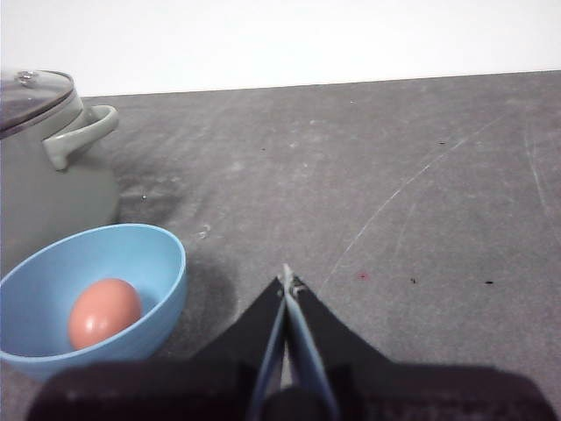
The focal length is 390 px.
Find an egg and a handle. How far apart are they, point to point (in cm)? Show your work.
Egg: pixel (108, 306), depth ~ 25.6 cm
Handle: pixel (59, 145), depth ~ 28.8 cm
Offset across the image ~ 12.0 cm
Depth offset = 28.8 - 25.6 = 3.2 cm
Total distance = sqrt(offset across the image**2 + depth offset**2) = sqrt(12.0**2 + 3.2**2) = 12.4 cm
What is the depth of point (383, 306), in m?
0.283
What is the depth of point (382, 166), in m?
0.458
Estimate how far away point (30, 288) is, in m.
0.269
